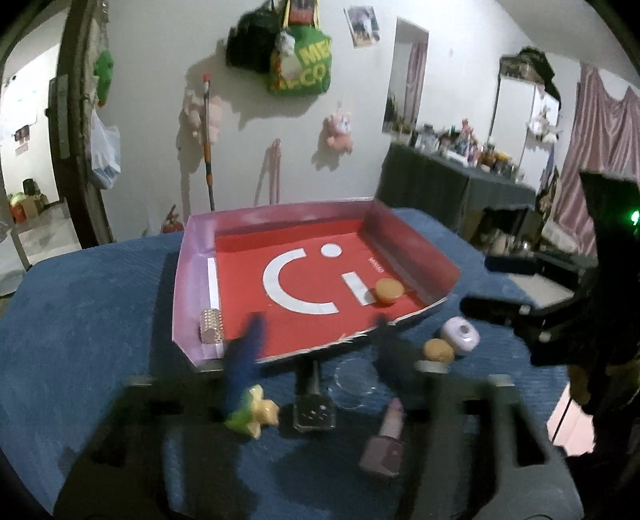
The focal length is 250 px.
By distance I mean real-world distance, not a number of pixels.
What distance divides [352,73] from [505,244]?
5.822 ft

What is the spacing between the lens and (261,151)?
1255 mm

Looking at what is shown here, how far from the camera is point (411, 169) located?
1.382 m

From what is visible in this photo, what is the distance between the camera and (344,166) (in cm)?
149.9

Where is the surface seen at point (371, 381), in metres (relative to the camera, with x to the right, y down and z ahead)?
(0.046, 0.108, 0.188)

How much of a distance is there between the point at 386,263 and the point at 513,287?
0.896ft

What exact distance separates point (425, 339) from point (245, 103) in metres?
1.300

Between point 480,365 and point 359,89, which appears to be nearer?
point 480,365

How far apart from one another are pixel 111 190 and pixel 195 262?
125.7 centimetres

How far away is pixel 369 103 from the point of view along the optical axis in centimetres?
130.0

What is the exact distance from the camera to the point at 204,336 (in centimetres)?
22.7

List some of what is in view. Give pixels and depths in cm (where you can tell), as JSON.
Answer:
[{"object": "pink bottle", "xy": [385, 440], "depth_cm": 15.2}, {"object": "orange round jar", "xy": [387, 291], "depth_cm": 30.5}, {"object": "green-yellow toy", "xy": [254, 412], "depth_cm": 15.7}, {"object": "cluttered dark table", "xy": [459, 180], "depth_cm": 105.7}, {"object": "clear disc", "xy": [355, 380]}, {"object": "red tray", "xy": [192, 288]}]

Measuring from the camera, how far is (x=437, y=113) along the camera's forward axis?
1485mm

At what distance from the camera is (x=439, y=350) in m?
0.233

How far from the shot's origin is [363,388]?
18.2 cm

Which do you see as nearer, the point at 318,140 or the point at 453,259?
the point at 453,259

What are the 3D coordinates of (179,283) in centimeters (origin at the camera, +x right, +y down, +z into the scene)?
(-13.6, 2.8, 21.5)

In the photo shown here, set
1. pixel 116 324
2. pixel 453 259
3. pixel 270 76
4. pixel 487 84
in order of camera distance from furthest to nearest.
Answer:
pixel 487 84 → pixel 270 76 → pixel 453 259 → pixel 116 324
